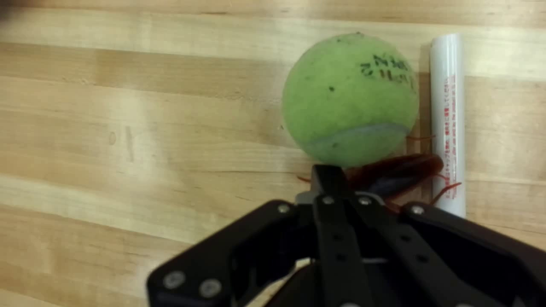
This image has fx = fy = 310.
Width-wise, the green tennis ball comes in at 6 cm.
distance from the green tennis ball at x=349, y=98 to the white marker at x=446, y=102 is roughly 7 cm
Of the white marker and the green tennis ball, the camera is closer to the green tennis ball.
